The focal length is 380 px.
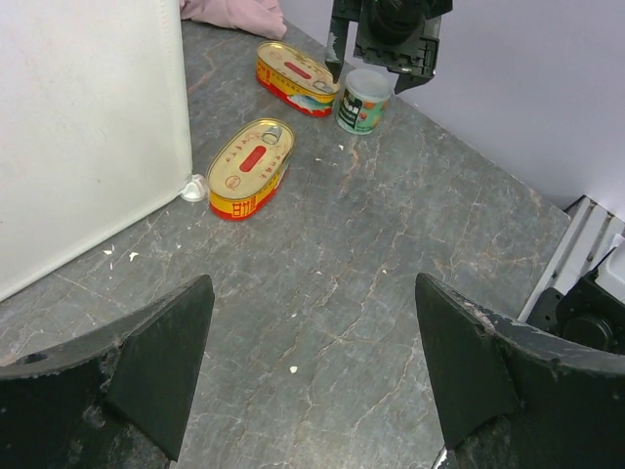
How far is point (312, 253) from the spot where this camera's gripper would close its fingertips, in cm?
29.6

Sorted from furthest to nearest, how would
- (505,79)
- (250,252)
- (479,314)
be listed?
(505,79) > (250,252) > (479,314)

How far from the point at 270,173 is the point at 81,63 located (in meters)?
0.222

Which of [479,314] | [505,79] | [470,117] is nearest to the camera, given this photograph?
[479,314]

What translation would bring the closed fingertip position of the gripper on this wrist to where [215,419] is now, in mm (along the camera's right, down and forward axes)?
(-87, 142, 179)

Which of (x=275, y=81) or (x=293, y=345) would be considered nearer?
(x=293, y=345)

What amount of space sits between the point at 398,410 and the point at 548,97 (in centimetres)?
49.9

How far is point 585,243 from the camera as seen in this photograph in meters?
0.545

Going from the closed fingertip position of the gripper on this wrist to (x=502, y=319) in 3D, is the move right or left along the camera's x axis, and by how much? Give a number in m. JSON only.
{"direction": "right", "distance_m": 0.049}

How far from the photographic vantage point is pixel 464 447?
9.8 cm

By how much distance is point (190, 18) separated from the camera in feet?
2.133

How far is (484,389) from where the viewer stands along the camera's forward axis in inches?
3.38

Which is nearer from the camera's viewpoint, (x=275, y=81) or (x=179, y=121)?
(x=179, y=121)

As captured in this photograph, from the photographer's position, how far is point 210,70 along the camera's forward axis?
59.5 cm

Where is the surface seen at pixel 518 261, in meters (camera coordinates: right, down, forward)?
(0.266, 0.037, 0.505)

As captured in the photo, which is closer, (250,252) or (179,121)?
(179,121)

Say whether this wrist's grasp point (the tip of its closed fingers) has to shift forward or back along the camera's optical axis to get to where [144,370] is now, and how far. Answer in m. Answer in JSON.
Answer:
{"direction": "back", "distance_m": 0.059}

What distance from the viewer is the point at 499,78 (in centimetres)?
59.0

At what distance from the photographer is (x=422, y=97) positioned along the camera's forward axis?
0.689 m

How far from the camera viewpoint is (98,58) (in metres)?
0.263

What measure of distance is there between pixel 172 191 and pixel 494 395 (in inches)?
16.16

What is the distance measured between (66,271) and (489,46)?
63.4 cm

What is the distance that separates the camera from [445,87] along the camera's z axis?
0.651 metres

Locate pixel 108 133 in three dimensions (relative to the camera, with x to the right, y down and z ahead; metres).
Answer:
(-0.173, -0.083, 0.311)

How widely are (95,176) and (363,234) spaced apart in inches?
11.63

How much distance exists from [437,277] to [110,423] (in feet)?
1.408

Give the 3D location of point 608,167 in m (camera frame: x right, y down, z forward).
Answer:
(0.436, -0.100, 0.565)
